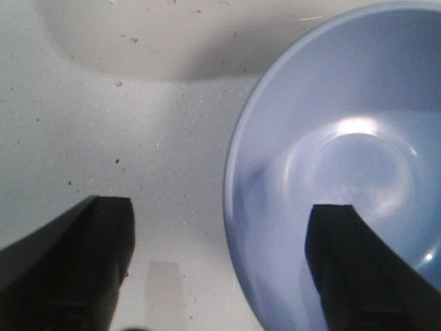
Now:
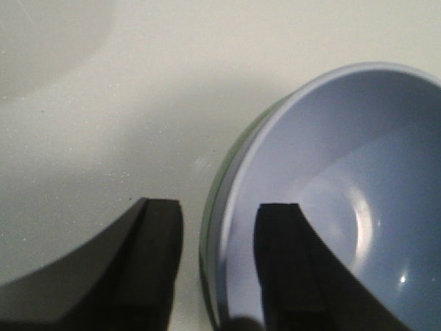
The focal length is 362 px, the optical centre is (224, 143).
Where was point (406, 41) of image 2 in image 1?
out of view
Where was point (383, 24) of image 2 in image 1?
out of view
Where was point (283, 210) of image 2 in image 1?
on the gripper
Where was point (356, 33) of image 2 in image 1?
out of view
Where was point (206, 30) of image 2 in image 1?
out of view
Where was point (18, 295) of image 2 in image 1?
on the gripper
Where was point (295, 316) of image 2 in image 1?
on the gripper
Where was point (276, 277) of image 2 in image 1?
on the gripper
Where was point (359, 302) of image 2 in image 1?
on the gripper
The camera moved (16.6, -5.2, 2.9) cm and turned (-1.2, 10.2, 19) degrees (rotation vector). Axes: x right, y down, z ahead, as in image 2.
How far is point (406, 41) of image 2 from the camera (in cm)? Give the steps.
In image 1: out of view, so can't triangulate
Depth ≈ 22.0 cm
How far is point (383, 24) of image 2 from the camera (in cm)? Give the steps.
In image 1: out of view, so can't triangulate
Depth ≈ 21.9 cm
